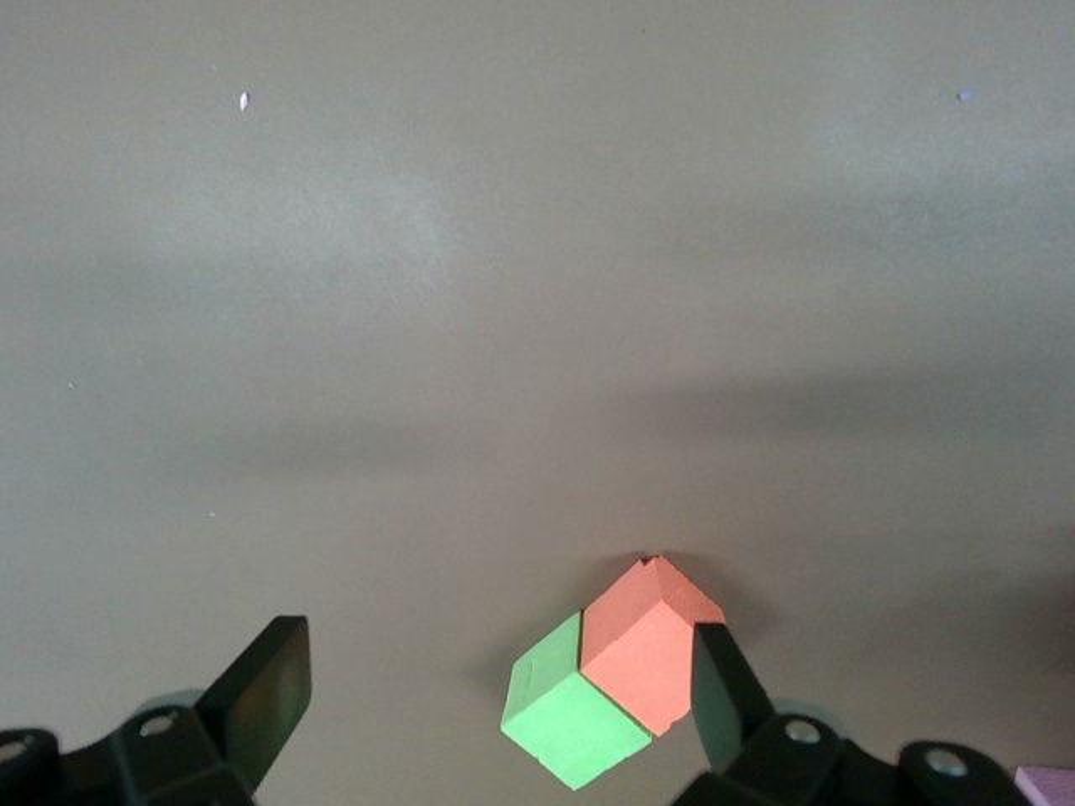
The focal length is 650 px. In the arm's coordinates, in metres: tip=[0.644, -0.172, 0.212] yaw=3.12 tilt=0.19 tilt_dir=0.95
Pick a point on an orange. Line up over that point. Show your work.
Orange: pixel (647, 645)
Going straight down, the gripper lands at: (564, 428)
Offset right in the picture ~ 0.046 m
Offset up in the picture ~ -0.102 m
Picture right, in the arm's axes = (cos(yaw), sin(yaw)) = (cos(3.12), sin(3.12)) = (-1.000, 0.022)
Picture up, in the arm's axes = (-sin(yaw), cos(yaw)) = (-0.022, -1.000)
Move = offset right * picture right + offset up * picture up = 0.046 * (-1.000, 0.022) + (-0.102) * (-0.022, -1.000) = (-0.044, 0.103) m
Target = tip + move = (0.644, -0.172) + (-0.044, 0.103) = (0.600, -0.069) m
Length of the move = sqrt((-0.044)**2 + 0.103**2) = 0.112 m
Lined up already (within 0.02 m)? 0.112 >= 0.02, so no
